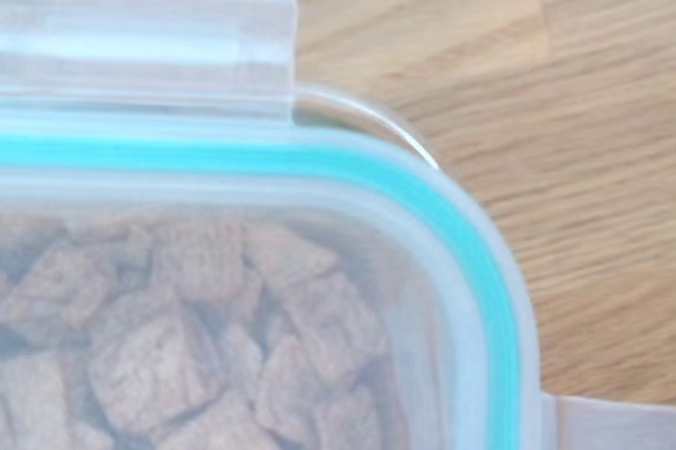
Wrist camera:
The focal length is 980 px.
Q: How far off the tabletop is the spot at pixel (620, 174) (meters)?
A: approx. 0.000m
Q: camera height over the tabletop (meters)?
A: approx. 0.217m
